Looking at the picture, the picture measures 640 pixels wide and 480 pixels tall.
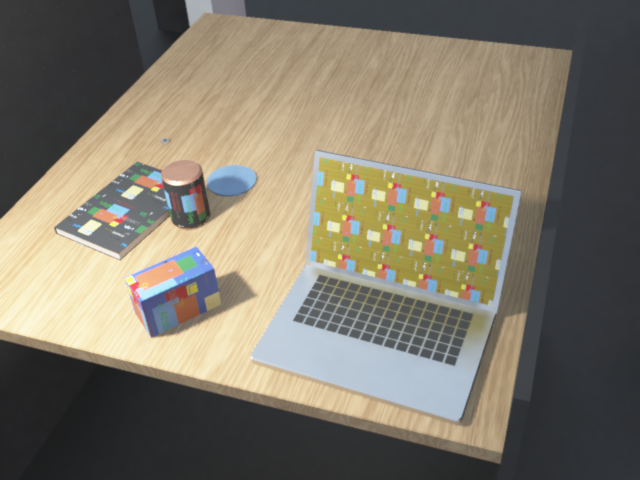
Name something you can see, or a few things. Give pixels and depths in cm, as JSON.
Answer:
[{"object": "coaster", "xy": [231, 180], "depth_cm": 150.9}, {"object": "box", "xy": [173, 291], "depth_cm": 118.1}]

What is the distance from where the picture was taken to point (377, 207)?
47.93 inches

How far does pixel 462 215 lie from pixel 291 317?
31.3 centimetres

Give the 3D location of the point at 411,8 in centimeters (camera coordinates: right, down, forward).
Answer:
(50.1, -126.9, 416.3)

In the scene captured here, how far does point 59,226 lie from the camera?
4.613ft

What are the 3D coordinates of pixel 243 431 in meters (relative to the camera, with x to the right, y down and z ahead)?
(-0.217, 0.543, 2.156)

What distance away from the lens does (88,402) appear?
7.410 feet

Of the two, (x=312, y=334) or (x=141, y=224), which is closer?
(x=312, y=334)

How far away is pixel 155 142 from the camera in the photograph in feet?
5.35

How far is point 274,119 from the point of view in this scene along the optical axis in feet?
5.50

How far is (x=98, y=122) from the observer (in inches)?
67.08

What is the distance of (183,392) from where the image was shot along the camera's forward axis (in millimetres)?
2269

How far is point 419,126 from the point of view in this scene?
5.345ft

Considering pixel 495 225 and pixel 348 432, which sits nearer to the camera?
pixel 495 225

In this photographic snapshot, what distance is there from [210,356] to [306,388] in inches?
6.46

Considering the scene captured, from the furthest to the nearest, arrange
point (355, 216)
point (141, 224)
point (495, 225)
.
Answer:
point (141, 224) > point (355, 216) > point (495, 225)

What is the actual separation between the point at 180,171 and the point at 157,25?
3056mm

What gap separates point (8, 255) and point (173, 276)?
15.10 inches
